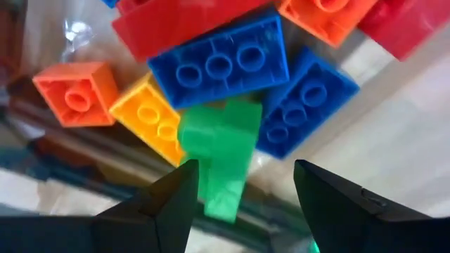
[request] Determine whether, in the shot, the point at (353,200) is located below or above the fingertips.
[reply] below
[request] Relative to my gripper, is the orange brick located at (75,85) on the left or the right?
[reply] left
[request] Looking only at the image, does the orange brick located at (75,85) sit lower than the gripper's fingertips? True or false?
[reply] false
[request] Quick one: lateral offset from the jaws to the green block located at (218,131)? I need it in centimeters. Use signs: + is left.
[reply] 1.4
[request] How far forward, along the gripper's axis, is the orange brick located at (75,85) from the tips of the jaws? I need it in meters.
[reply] 0.027
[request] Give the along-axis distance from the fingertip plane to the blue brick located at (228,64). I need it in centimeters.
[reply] 1.9
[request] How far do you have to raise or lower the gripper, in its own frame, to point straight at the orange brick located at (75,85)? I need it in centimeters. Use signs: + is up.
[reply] 3.6
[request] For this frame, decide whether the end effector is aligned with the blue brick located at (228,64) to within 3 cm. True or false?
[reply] false
